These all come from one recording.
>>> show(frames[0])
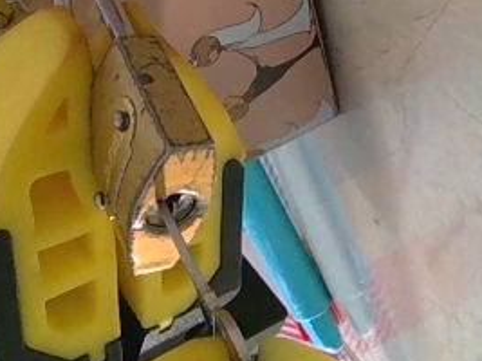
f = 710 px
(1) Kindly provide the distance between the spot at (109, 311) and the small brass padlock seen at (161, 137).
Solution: Approximately 4.5 cm.
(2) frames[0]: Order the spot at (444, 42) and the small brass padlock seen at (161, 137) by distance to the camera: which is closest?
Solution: The small brass padlock seen at (161, 137).
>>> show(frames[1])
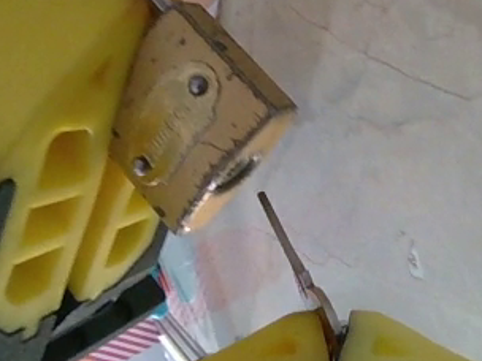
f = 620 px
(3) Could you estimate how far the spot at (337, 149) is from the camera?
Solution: Approximately 16.2 cm.
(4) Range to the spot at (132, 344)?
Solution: Approximately 74.3 cm.
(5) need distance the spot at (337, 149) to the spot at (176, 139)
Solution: Approximately 7.4 cm.
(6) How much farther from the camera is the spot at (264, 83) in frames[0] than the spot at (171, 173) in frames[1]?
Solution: 11.6 cm.
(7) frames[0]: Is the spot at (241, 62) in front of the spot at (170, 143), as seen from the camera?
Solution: No.
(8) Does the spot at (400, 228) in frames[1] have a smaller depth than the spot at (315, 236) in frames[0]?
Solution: Yes.
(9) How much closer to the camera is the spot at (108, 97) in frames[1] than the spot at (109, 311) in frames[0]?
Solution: 3.5 cm.
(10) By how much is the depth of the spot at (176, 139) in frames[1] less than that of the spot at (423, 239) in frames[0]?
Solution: 12.7 cm.
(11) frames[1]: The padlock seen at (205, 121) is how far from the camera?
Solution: Approximately 9.4 cm.
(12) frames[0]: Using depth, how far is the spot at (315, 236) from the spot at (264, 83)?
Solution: Approximately 26.8 cm.
